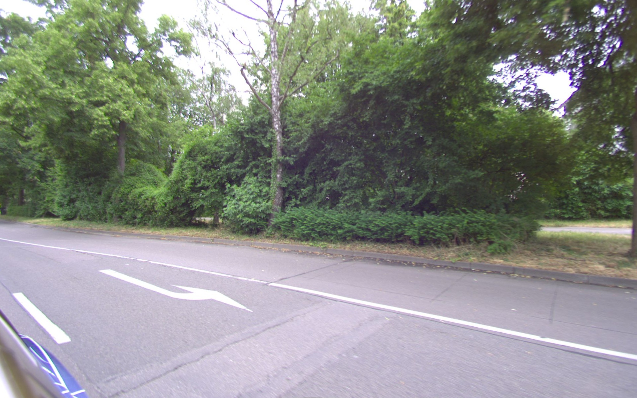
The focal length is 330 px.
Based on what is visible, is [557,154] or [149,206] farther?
[149,206]

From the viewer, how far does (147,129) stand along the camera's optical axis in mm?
16516

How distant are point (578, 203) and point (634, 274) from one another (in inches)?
533

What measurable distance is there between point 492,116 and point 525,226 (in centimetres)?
265

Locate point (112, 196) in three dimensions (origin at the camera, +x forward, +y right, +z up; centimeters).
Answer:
(1687, -1021, 8)

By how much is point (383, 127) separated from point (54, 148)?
14.1 meters

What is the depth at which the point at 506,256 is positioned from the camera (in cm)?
755

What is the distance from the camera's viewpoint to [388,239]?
914 cm

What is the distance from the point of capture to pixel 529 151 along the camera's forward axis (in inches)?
367

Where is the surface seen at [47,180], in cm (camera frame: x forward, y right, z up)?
(2588, -2082, 134)

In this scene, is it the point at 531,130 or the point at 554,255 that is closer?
the point at 554,255

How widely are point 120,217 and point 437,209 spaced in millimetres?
16485

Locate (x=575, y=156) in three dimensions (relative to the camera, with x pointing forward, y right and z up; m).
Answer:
(8.86, 7.01, 1.08)

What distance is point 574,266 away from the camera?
6535mm

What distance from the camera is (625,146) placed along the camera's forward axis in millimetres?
8880

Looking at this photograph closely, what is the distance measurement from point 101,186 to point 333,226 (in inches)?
614

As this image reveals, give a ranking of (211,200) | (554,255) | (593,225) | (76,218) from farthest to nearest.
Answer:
(76,218), (593,225), (211,200), (554,255)

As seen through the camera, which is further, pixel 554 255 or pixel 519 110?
pixel 519 110

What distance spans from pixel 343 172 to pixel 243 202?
392cm

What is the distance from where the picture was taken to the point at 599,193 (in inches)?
642

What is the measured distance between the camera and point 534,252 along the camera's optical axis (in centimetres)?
764

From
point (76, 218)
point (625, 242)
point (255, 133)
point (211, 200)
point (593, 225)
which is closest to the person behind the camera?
point (625, 242)

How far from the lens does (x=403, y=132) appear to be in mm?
9854
